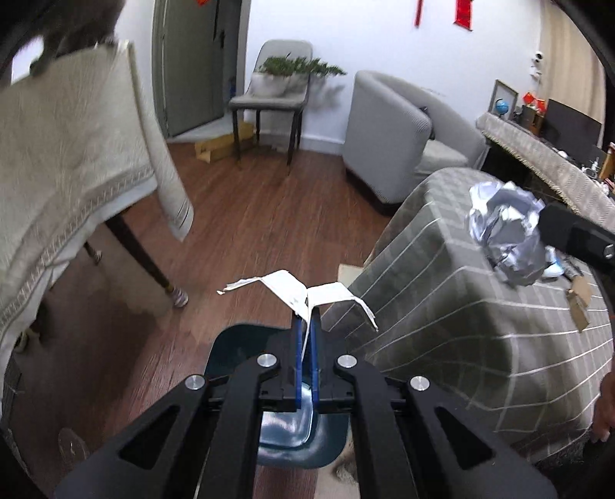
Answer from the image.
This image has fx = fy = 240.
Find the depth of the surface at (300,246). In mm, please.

919

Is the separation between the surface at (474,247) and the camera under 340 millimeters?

Yes.

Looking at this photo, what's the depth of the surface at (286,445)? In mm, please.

426

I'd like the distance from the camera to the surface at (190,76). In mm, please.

1569

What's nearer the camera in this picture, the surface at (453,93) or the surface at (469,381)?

surface at (469,381)

